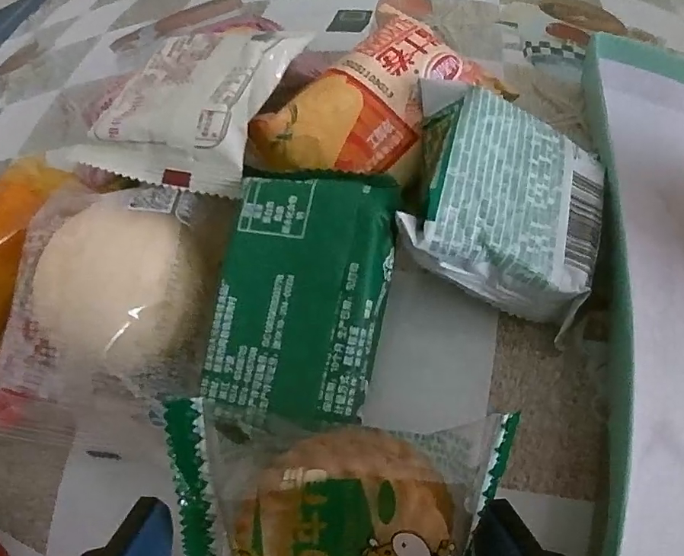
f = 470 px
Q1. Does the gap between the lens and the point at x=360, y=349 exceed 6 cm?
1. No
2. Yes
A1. 2. Yes

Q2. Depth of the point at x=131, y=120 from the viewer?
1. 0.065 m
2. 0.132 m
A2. 2. 0.132 m

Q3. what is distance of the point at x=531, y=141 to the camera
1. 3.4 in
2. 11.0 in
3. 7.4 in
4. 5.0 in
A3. 4. 5.0 in

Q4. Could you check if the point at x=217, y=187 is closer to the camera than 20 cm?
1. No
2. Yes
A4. 2. Yes

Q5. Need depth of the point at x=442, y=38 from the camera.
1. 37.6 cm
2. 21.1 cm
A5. 2. 21.1 cm

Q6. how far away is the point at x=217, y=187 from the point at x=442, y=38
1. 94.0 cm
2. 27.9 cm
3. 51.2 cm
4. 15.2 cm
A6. 4. 15.2 cm

